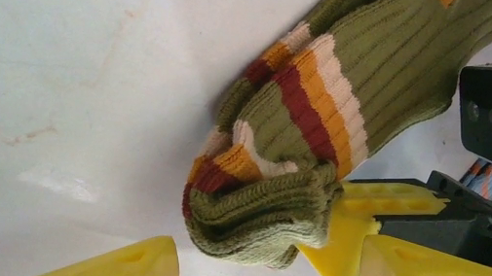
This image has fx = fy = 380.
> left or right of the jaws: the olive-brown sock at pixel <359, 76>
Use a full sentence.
In this image, the olive-brown sock at pixel <359, 76> sits on the gripper's right.
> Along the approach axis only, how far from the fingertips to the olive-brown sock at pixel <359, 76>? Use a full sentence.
Counting only the direction the gripper points, the olive-brown sock at pixel <359, 76> is ahead of the jaw tips by 7.3 centimetres.
